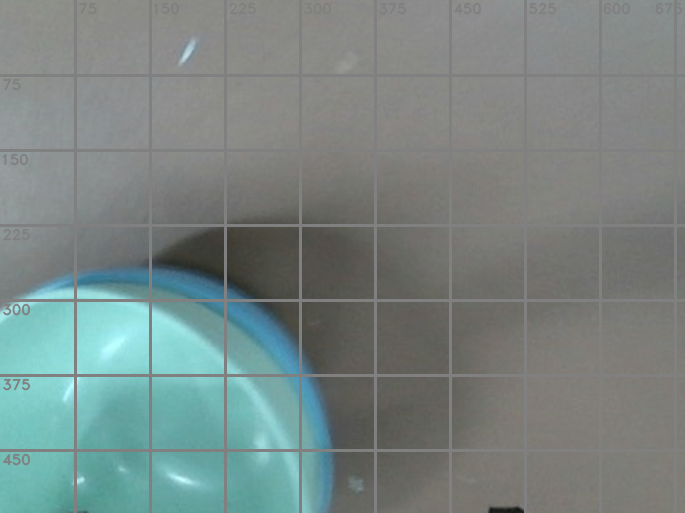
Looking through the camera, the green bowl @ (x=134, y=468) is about 10.6in away.
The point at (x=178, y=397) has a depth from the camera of 10.6in.
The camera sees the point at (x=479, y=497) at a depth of 11.8in.
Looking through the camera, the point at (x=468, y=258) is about 10.8in away.
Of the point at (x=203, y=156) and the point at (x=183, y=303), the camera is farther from the point at (x=203, y=156).
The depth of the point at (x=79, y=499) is 10.1in.
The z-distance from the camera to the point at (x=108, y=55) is 10.8in.
